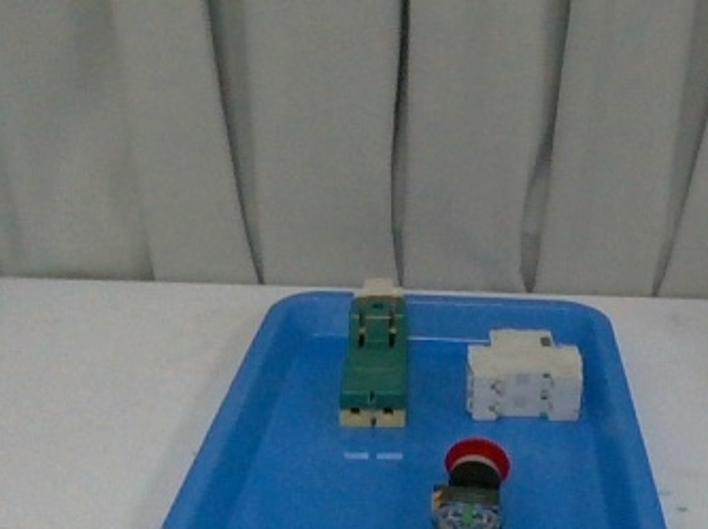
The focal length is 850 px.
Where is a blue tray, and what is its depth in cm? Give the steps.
Pixel: (288, 525)
Edges: (204, 446), (650, 464)
Span in pixels = √((650 − 204)² + (464 − 446)²) = 446 px
Actual span ≈ 26.0 cm
Depth = focal length × actual span / span in pixels = 850 × 26.0 / 446 = 49.6 cm
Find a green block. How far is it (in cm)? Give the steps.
Pixel: (373, 377)
Edges: (345, 354), (407, 354)
Span in pixels = 407 − 345 = 62 px
Actual span ≈ 4.3 cm
Depth = focal length × actual span / span in pixels = 850 × 4.3 / 62 = 59.0 cm
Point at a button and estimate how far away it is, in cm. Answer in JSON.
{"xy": [473, 508], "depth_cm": 45.4}
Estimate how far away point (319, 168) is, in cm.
66.8
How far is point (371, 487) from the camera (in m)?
0.514
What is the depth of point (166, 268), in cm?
71.9
